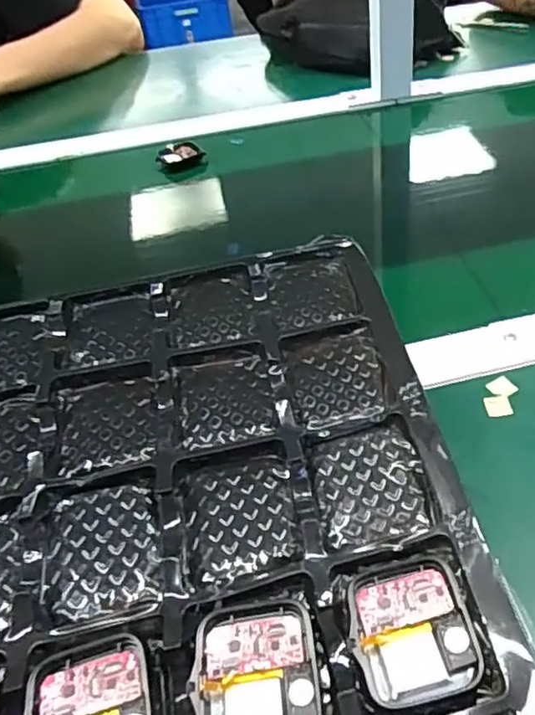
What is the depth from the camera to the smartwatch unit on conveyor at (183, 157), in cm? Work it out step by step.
Opposite edges: (157, 162), (204, 151)
Actual span across the line of sight ≈ 5.3 cm
Apparent span = √((204 - 157)² + (162 - 151)²) = 48 px
Focal length ≈ 610 px
Distance from the camera = focal length · actual span / apparent span = 610 · 5.3 / 48 = 67.4 cm
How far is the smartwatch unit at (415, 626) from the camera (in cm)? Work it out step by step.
Opposite edges: (398, 567), (436, 700)
Actual span across the line of sight ≈ 4.5 cm
Apparent span = √((436 - 398)² + (700 - 567)²) = 138 px
Distance from the camera = focal length · actual span / apparent span = 610 · 4.5 / 138 = 19.9 cm
